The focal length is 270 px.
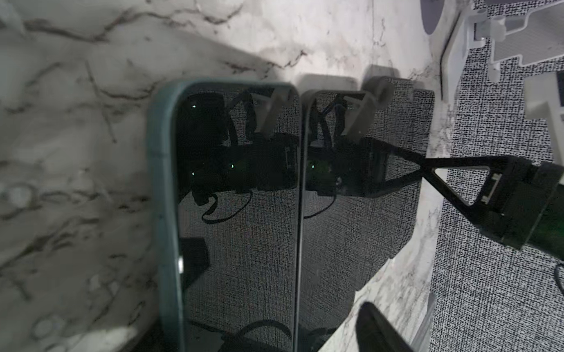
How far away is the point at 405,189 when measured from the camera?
10.10 inches

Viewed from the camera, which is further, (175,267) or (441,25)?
(441,25)

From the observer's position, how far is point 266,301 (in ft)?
0.378

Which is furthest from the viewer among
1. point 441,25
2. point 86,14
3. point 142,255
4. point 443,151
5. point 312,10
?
point 443,151

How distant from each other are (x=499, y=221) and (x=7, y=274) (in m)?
0.294

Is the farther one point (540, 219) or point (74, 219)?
point (540, 219)

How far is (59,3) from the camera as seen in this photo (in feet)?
0.187

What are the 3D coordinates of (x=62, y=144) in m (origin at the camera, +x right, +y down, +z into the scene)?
(-0.052, -0.007, 0.062)

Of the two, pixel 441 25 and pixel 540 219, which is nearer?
pixel 540 219

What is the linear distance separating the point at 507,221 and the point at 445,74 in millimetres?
166

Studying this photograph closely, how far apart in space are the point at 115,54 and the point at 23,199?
3.9 cm

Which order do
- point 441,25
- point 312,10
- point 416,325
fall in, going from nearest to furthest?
point 312,10 → point 441,25 → point 416,325

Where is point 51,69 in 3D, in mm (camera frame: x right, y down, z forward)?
(-52, -23, 58)

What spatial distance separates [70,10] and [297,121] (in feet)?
0.247

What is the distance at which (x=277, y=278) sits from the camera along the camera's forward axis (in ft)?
0.388

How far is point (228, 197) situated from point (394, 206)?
0.190 m

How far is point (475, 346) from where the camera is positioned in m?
0.542

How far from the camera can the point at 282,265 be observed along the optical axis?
0.392 ft

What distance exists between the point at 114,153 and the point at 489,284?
626 millimetres

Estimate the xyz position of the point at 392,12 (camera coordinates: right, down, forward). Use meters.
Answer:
(0.077, -0.108, 0.193)

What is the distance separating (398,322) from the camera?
0.359m

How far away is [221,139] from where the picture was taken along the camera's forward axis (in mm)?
79

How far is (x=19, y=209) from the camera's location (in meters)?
0.058
